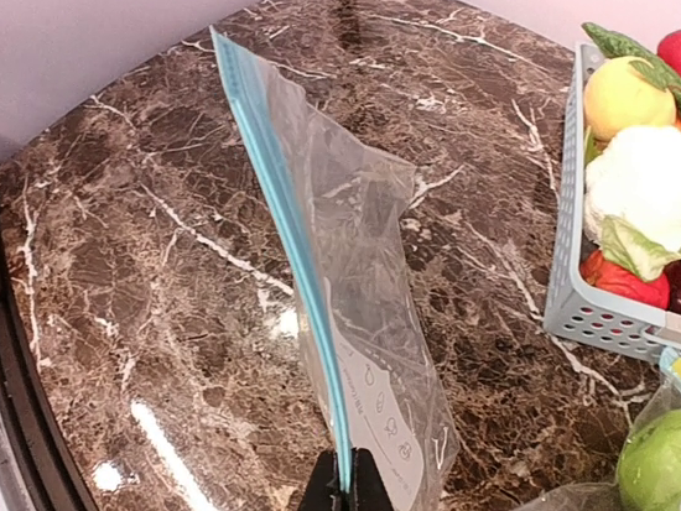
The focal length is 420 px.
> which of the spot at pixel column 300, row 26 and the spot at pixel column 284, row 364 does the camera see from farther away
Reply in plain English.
The spot at pixel column 300, row 26.
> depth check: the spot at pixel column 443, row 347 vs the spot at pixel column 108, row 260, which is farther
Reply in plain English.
It would be the spot at pixel column 108, row 260.
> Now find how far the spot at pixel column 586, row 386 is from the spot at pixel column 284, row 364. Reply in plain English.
About 21.4 centimetres, straight-line.
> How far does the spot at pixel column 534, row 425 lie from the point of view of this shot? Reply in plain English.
The depth is 24.5 centimetres.
